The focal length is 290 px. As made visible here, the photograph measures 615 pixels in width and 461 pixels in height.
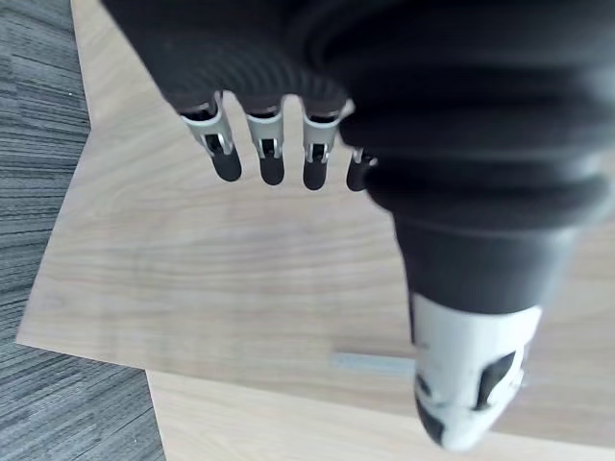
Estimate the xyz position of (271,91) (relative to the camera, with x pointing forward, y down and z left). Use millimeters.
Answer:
(62, -31, 9)

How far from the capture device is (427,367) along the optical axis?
66mm

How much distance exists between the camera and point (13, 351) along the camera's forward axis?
1.580 ft

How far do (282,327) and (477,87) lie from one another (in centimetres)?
25.8

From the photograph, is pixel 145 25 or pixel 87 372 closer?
pixel 145 25

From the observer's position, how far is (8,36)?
0.51m

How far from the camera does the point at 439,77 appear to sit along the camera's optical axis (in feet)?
0.13

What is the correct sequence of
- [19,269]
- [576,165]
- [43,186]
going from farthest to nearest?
[43,186]
[19,269]
[576,165]

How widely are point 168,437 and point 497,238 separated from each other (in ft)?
2.79

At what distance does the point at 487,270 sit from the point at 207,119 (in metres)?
0.11

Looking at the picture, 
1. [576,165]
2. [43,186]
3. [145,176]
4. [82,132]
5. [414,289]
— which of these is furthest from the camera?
[82,132]

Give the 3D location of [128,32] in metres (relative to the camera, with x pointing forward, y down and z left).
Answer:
(0.053, -0.038, 0.034)

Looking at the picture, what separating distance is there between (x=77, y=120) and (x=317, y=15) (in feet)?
2.55

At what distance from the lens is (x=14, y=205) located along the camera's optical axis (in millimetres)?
504

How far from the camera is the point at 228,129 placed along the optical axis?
0.13m

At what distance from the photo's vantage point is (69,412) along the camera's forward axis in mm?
543

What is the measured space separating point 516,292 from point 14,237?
71.2 centimetres

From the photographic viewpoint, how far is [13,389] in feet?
1.57

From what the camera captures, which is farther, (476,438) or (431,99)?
(476,438)

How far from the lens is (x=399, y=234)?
0.06m

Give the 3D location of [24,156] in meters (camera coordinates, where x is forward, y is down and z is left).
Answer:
(0.523, -0.150, 0.527)

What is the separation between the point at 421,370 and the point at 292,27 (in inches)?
2.92
